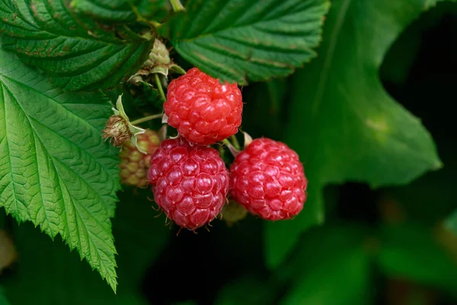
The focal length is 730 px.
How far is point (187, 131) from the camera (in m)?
0.153
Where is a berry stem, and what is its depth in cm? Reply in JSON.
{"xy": [145, 119], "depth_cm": 16.0}
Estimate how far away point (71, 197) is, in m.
0.162
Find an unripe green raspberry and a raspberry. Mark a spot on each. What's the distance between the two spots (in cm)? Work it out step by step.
Unripe green raspberry: at (138, 158), depth ≈ 16.7 cm
Raspberry: at (188, 182), depth ≈ 15.8 cm
Offset across the image ≈ 1.3 cm
Depth offset = 16.7 - 15.8 = 0.9 cm
Distance = √(offset across the image² + depth offset²) = √(1.3² + 0.9²) = 1.6 cm
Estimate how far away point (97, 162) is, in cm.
16.4
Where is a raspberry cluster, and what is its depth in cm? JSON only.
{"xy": [202, 164], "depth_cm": 15.8}
